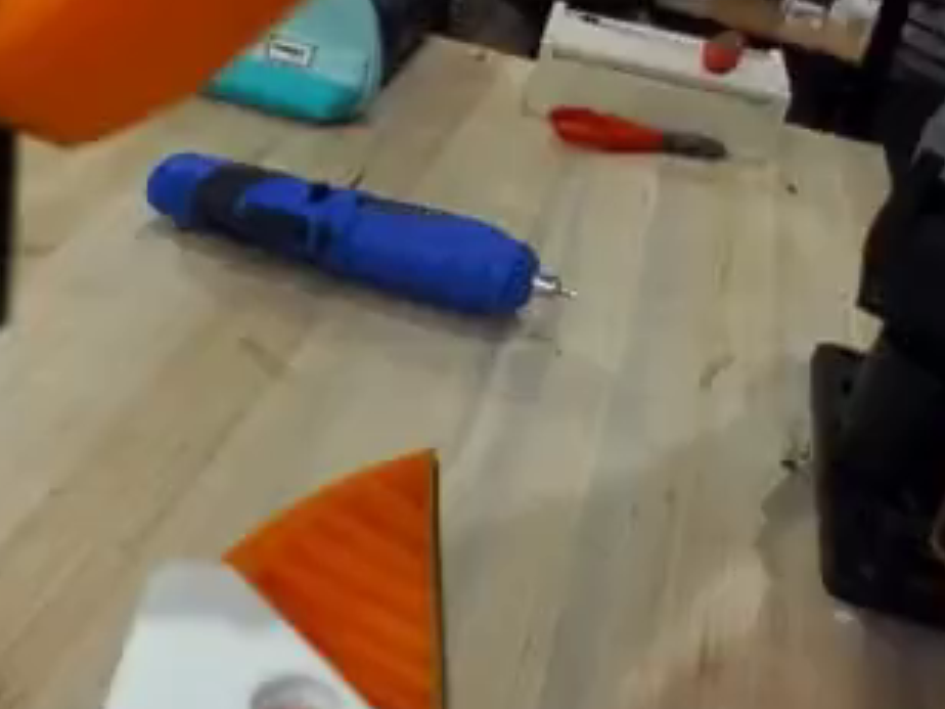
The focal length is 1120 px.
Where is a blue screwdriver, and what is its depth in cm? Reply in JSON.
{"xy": [345, 228], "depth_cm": 55.8}
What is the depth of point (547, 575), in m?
0.422
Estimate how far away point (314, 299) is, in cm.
56.0
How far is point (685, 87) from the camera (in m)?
0.816
